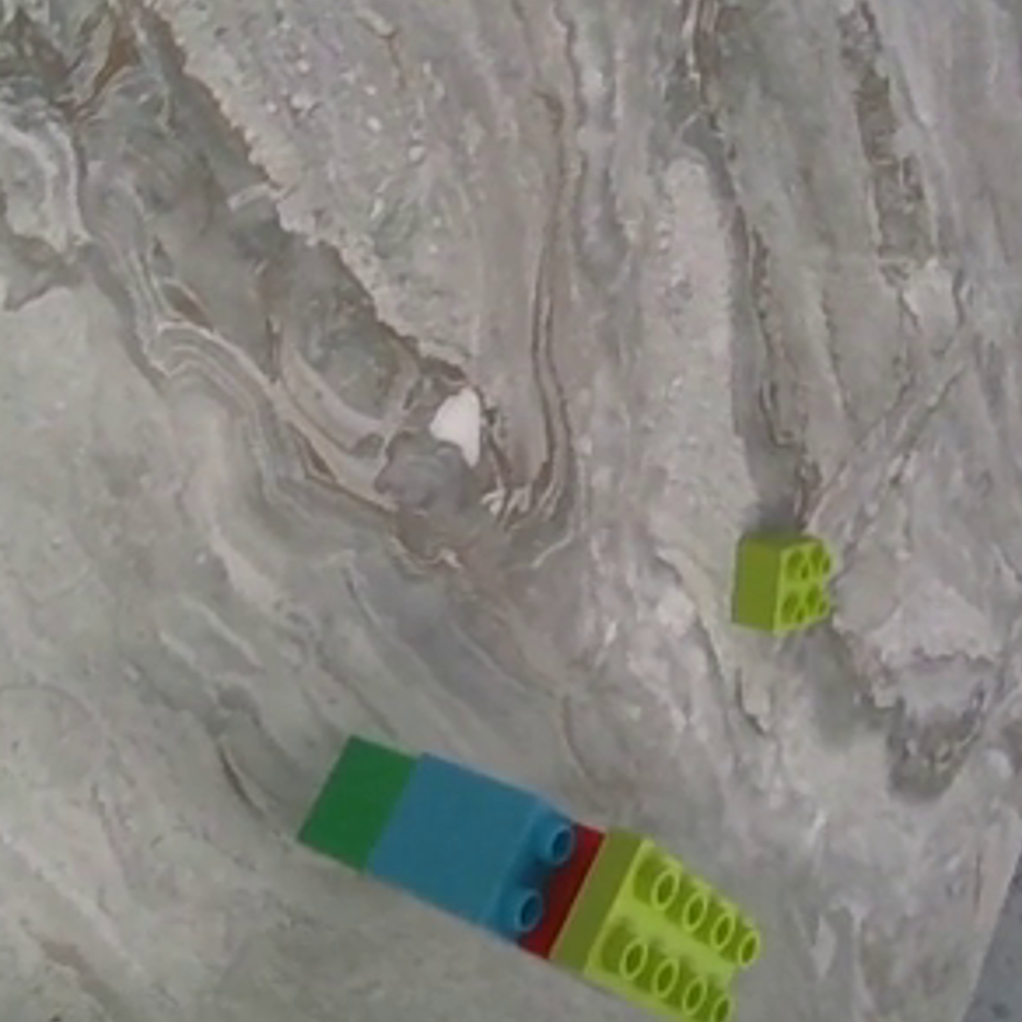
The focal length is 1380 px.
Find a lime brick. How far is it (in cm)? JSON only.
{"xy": [782, 575], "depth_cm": 49.1}
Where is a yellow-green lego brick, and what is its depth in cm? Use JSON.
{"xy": [649, 929], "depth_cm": 29.9}
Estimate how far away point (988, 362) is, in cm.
64.1
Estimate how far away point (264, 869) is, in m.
0.35
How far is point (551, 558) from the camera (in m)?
0.42
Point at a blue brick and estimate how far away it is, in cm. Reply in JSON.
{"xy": [470, 841], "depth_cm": 31.2}
